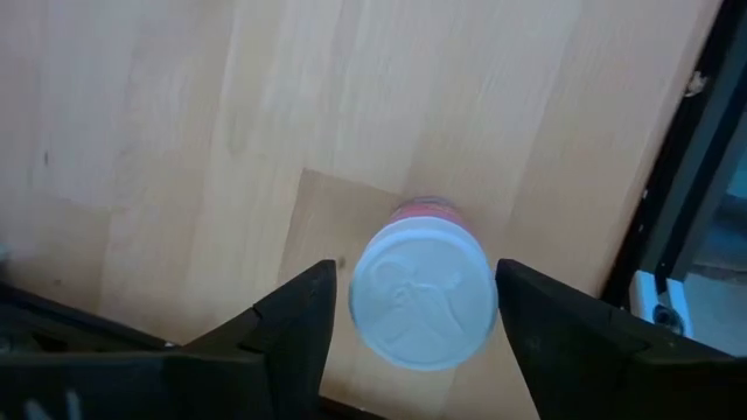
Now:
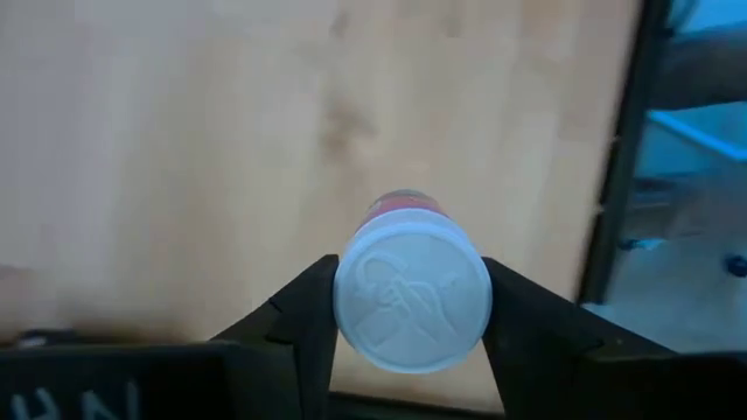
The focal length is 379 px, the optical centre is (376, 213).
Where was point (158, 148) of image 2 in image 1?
out of view
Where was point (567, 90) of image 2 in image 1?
out of view
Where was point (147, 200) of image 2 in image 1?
out of view
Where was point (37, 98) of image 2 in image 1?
out of view
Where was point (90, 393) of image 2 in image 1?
on the gripper
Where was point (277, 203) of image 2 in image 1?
[102, 18]
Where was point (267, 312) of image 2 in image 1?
on the gripper
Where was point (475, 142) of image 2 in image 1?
out of view
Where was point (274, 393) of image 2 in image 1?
on the gripper
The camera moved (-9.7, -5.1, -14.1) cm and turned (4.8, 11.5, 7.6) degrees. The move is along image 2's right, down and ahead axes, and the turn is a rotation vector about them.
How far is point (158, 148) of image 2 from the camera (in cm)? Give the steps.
Same point in image 1: out of view, so can't triangulate
Depth by eye ≈ 28.3 cm
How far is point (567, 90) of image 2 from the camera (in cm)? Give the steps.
Same point in image 1: out of view, so can't triangulate
Depth by eye ≈ 31.1 cm
